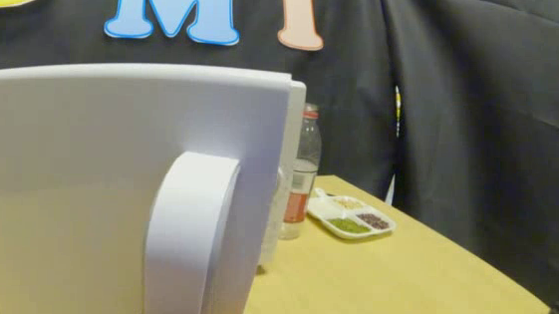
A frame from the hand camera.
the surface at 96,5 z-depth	60.0 centimetres
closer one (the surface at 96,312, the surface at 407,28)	The surface at 96,312
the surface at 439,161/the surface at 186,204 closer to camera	The surface at 186,204
